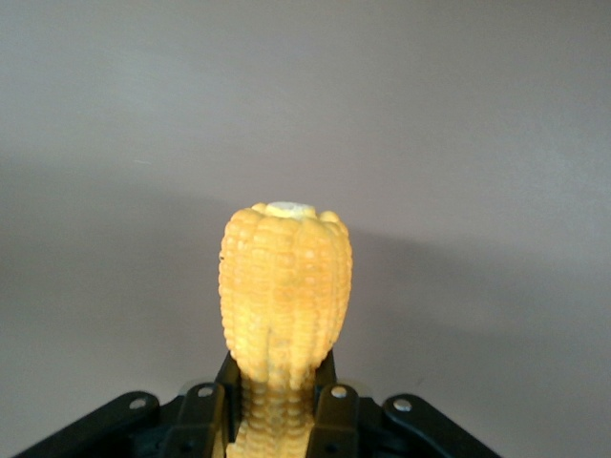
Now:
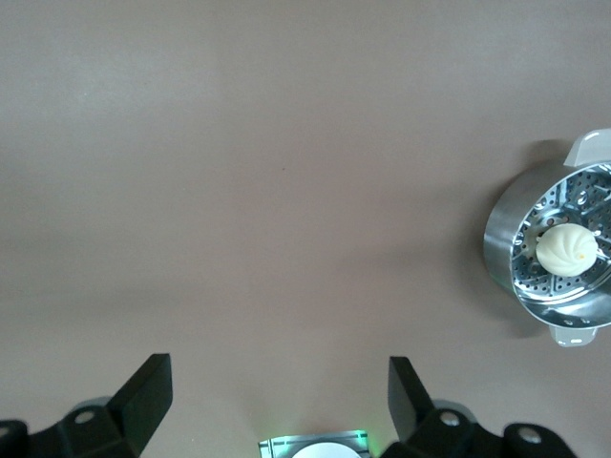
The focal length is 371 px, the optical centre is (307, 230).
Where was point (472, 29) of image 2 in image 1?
out of view
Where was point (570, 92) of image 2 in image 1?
out of view
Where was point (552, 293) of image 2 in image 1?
out of view
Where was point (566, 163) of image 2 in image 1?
out of view
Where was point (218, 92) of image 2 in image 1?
[363, 227]
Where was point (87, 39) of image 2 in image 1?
[180, 76]
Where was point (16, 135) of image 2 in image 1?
[8, 183]
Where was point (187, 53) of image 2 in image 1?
[336, 151]
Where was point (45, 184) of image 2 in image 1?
[22, 271]
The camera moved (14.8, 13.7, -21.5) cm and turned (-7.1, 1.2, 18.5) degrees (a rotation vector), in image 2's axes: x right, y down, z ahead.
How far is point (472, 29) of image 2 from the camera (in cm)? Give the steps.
Match in image 1: out of view, so can't triangulate
Estimated depth ≈ 47.9 cm
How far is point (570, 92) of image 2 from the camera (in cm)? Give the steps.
Match in image 1: out of view, so can't triangulate
Estimated depth ≈ 50.5 cm
